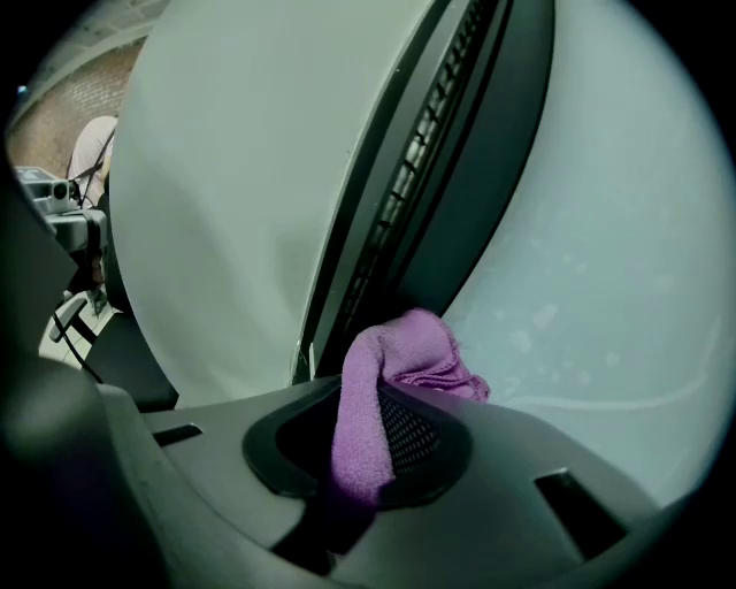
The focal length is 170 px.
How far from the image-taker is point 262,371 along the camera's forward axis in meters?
0.265

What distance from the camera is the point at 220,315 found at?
208 mm

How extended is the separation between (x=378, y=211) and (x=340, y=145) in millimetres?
123

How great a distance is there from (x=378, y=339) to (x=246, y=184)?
20.0 cm

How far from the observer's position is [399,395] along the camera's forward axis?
0.267 feet

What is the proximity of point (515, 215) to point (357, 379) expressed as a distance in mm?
136

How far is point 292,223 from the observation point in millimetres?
165

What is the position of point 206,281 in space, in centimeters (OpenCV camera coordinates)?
(-21.7, -1.6, 18.2)

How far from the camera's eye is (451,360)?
0.343 ft

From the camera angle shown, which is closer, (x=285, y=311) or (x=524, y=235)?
(x=524, y=235)

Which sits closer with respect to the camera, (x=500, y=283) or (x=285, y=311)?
(x=500, y=283)

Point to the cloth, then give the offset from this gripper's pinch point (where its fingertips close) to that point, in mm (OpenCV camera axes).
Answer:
(397, 362), offset (25, -10, -5)

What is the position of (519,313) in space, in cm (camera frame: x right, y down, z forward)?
(8.1, 1.1, 7.6)

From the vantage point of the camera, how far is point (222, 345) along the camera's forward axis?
0.767 ft

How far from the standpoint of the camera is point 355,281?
0.098 m

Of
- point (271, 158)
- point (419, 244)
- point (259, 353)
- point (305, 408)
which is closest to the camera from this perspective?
point (305, 408)

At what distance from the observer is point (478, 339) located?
95 millimetres

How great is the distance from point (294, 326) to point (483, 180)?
24.6 centimetres
